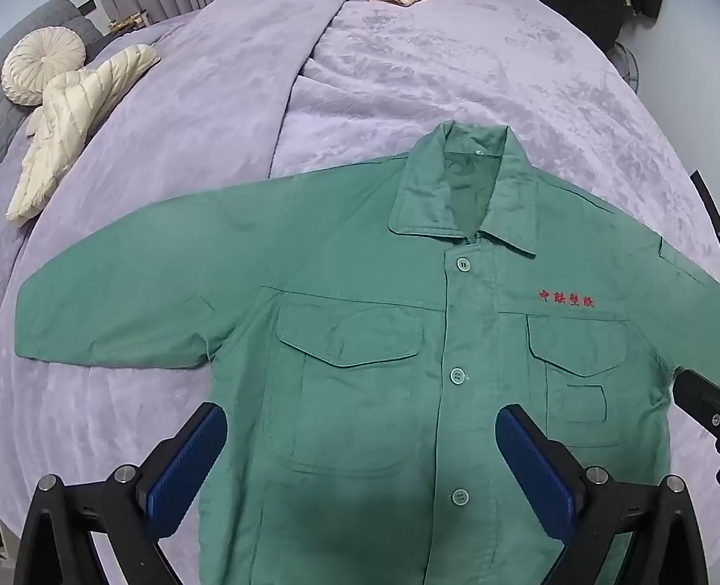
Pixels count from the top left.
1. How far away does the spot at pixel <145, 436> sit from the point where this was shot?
approximately 0.270 m
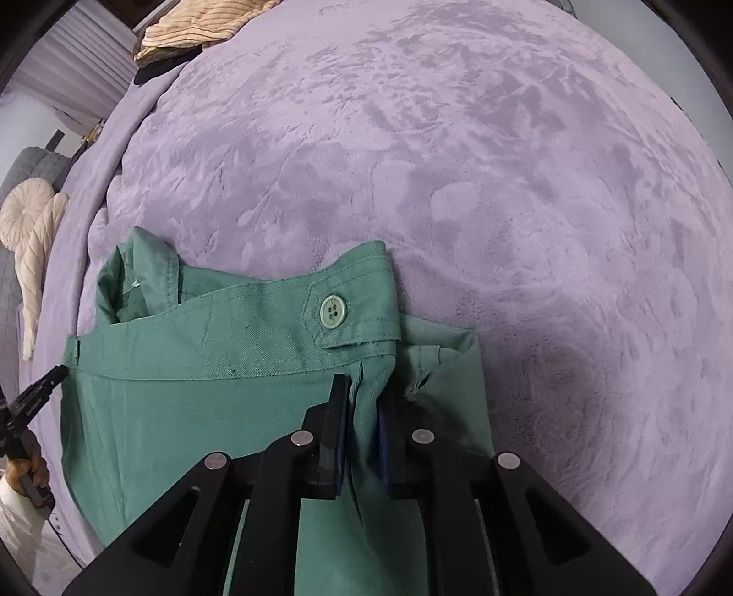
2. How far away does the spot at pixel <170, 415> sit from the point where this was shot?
approximately 0.146 m
